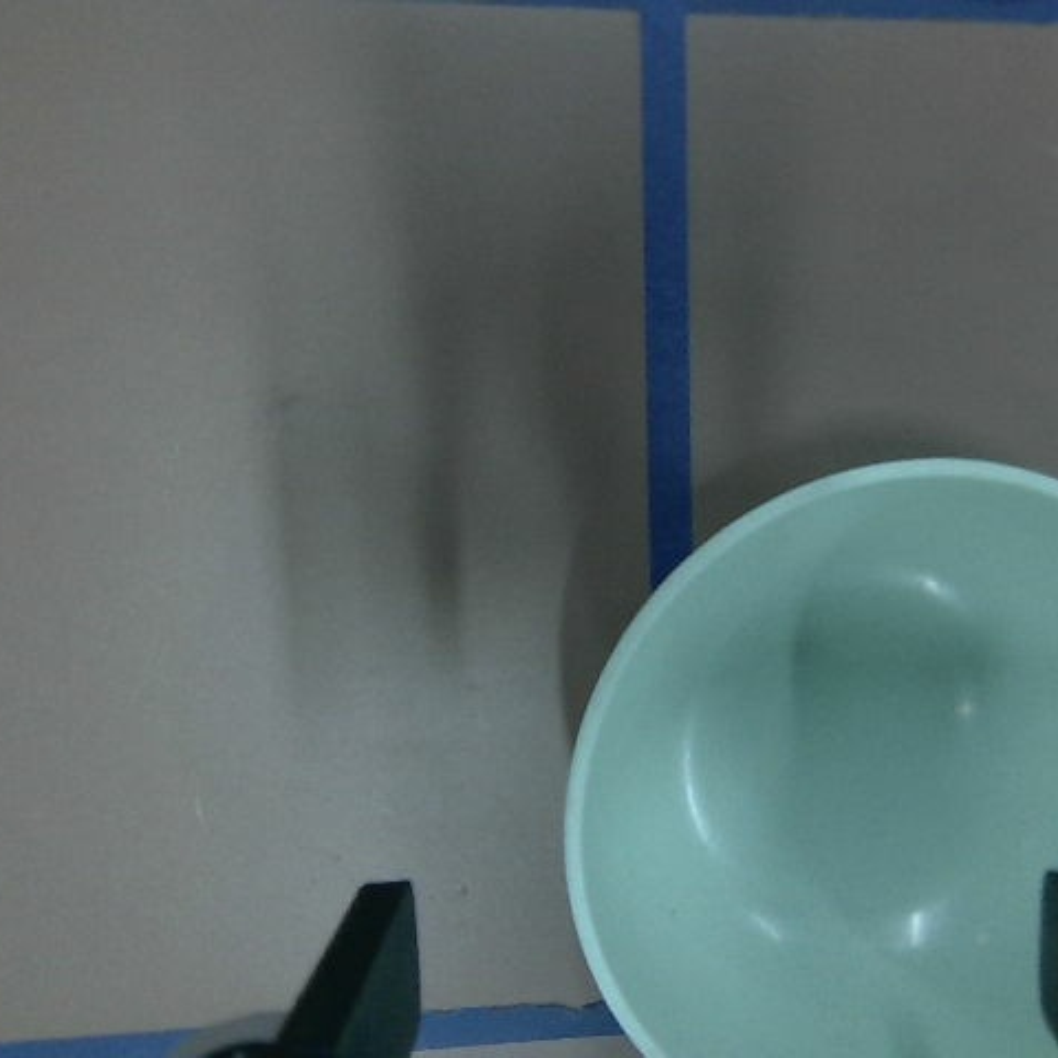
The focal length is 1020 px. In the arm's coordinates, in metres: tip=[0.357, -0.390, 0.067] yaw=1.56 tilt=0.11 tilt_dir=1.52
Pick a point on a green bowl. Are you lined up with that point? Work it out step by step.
Green bowl: pixel (933, 684)
Where the gripper would land: (672, 777)
Gap right in the image ≈ 0.058 m
Gap up in the image ≈ 0.017 m
Image right, in the arm's axes = (cos(yaw), sin(yaw)) = (cos(1.56), sin(1.56)) = (0.011, 1.000)
Image up, in the arm's axes = (-sin(yaw), cos(yaw)) = (-1.000, 0.011)
Move = gap right × image right + gap up × image up = 0.058 × (0.011, 1.000) + 0.017 × (-1.000, 0.011) = (-0.016, 0.058) m
New position = tip + move = (0.357, -0.390) + (-0.016, 0.058) = (0.341, -0.332) m
Distance to move = √((-0.016)² + 0.058²) = 0.060 m
Lined up (within 0.02 m)? 0.060 ≥ 0.02, so no
